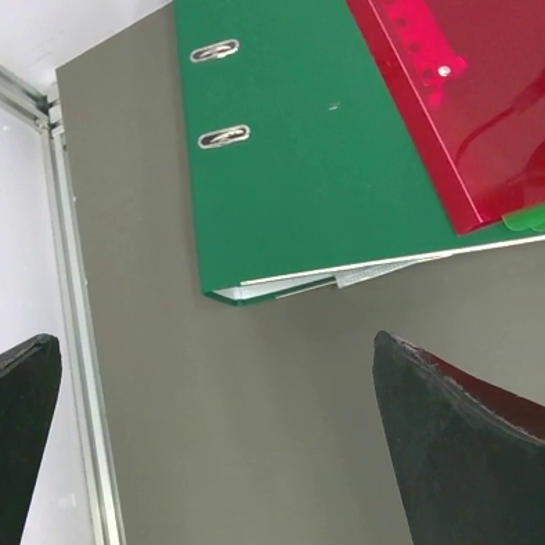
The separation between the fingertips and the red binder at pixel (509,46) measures 34.8 centimetres.
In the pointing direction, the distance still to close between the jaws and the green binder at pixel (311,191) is 21.3 centimetres.
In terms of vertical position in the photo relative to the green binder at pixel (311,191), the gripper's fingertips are further down.
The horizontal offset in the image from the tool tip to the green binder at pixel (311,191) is 6.9 centimetres right.
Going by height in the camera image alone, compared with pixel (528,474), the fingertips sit higher.
